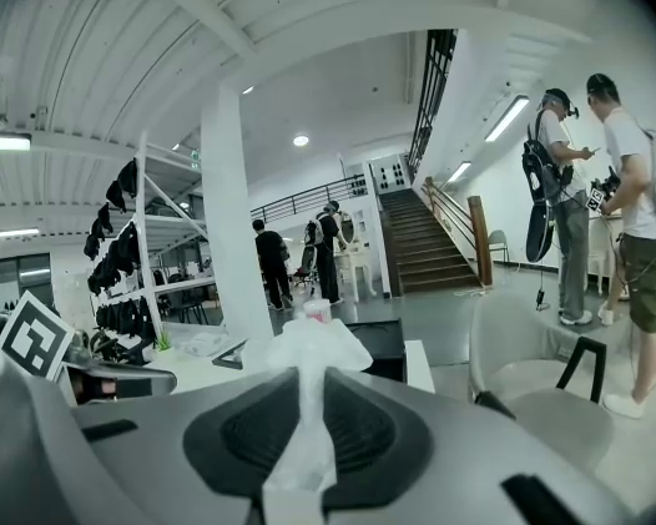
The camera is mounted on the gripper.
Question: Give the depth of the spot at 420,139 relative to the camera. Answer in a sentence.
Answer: It's roughly 4.17 meters from the lens.

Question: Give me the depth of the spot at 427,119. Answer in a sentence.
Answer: Its depth is about 3.27 meters.

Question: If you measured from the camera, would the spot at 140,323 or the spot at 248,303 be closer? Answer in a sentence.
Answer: The spot at 140,323 is nearer the lens.

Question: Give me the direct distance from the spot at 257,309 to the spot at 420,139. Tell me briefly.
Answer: Close to 5.40 meters.

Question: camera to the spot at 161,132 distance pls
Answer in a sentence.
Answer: The spot at 161,132 sits about 1.45 meters away.

